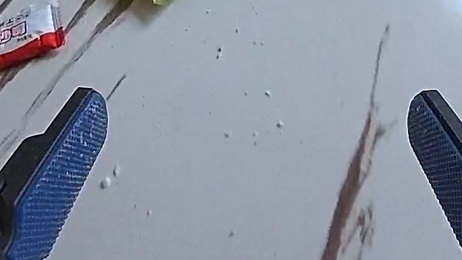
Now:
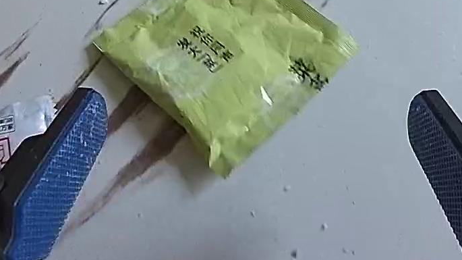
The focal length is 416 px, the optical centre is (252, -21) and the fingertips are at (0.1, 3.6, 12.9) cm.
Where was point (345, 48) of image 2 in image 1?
out of view
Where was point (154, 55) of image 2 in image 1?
out of view
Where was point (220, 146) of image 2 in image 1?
out of view
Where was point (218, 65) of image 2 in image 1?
out of view
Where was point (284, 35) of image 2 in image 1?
out of view
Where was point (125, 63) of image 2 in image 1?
out of view
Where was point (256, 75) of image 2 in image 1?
out of view
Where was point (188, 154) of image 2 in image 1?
[140, 2]
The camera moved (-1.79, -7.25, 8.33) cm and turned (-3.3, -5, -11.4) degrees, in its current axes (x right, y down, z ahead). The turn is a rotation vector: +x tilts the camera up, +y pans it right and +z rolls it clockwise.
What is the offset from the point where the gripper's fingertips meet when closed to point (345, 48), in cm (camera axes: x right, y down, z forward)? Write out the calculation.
In image 1: out of view, so can't triangulate
Estimated depth ≈ 16.7 cm
Right of the camera = (x − centre x) × depth ÷ focal length = (345 − 252) × 16.7 ÷ 416 = 3.7 cm
Down from the camera = (y − centre y) × depth ÷ focal length = (48 − (-21)) × 16.7 ÷ 416 = 2.8 cm
Offset = (right, down, depth) − fingertips = (3.7, 2.8, 16.7) − (0.1, 3.6, 12.9) = (3.6, -0.8, 3.8) cm
Would closing now pinch that exact spot? no
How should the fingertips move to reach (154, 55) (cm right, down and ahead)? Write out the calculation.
In image 1: out of view, so can't triangulate
Estimated depth ≈ 15.6 cm
Right of the camera = (x − centre x) × depth ÷ focal length = (154 − 252) × 15.6 ÷ 416 = -3.7 cm
Down from the camera = (y − centre y) × depth ÷ focal length = (55 − (-21)) × 15.6 ÷ 416 = 2.8 cm
Offset = (right, down, depth) − fingertips = (-3.7, 2.8, 15.6) − (0.1, 3.6, 12.9) = (-3.8, -0.8, 2.7) cm
Would closing now pinch that exact spot? no
